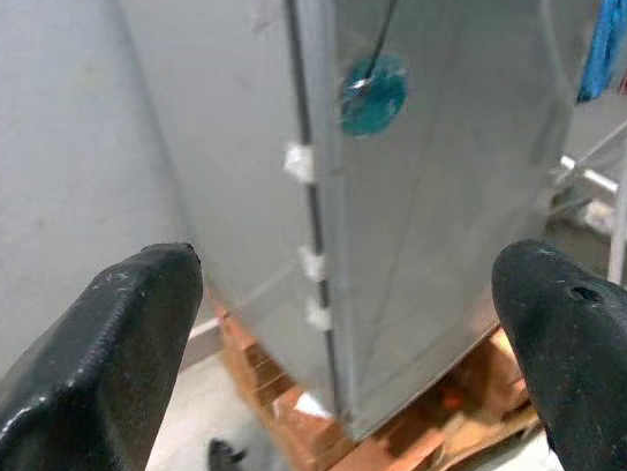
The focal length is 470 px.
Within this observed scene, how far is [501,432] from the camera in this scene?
0.832 meters

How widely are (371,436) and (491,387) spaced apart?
0.790 ft

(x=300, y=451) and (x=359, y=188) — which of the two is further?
(x=300, y=451)

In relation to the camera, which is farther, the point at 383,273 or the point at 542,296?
the point at 383,273

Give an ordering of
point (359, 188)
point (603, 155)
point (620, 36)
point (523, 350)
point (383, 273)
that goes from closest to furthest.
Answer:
point (523, 350), point (359, 188), point (383, 273), point (603, 155), point (620, 36)

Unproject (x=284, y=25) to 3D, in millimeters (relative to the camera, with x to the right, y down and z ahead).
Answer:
(-21, -148, 331)

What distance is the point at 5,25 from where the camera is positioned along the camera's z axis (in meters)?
0.633

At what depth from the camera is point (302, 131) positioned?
1.232 feet

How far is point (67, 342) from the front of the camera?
63 mm

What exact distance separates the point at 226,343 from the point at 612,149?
0.782 metres

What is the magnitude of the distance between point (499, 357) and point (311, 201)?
0.570m

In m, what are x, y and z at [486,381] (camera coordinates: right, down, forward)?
(0.322, 0.272, 0.859)

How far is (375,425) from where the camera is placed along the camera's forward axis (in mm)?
701

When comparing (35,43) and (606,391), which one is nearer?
(606,391)

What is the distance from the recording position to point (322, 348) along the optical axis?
55.8 cm

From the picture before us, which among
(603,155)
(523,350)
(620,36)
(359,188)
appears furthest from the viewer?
(620,36)

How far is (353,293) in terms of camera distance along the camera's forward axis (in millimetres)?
495

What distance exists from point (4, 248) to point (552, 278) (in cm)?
87.4

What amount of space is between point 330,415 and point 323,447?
0.118 metres

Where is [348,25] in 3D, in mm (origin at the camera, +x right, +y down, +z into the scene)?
(25, -150, 336)

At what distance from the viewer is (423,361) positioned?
28.06 inches

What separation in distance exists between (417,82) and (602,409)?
37.7 centimetres

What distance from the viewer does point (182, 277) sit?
0.090 meters
